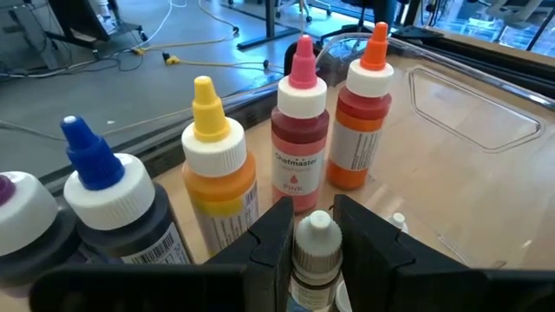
On a centred gripper, which side is a bumper pad against the small bottle at (365, 98) least needed, left or right?
(1) right (2) left
-> 2
If both were identical tools, which would look smaller to this wrist camera, the cap at (29, 204) or the small bottle at (365, 98)?
(1) the small bottle (2) the cap
-> 1
If the arm swaps the places of the cap at (29, 204) and the small bottle at (365, 98), which way does the small bottle at (365, 98) travel in the image, right or left?
(1) left (2) right
-> 1
